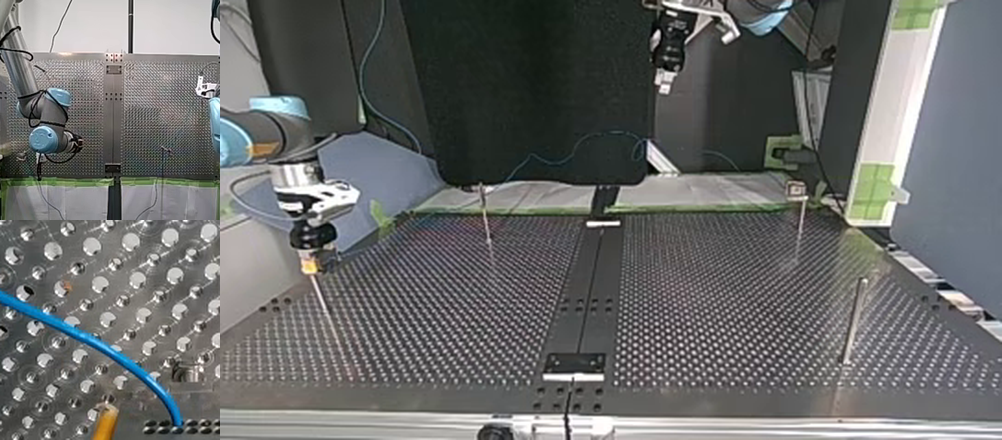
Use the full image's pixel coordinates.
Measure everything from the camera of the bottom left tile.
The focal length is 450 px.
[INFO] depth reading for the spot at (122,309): 25.1 cm.
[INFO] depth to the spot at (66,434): 28.4 cm.
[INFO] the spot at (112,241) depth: 23.8 cm.
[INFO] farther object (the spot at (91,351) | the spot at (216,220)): The spot at (91,351).
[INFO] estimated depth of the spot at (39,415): 28.0 cm.
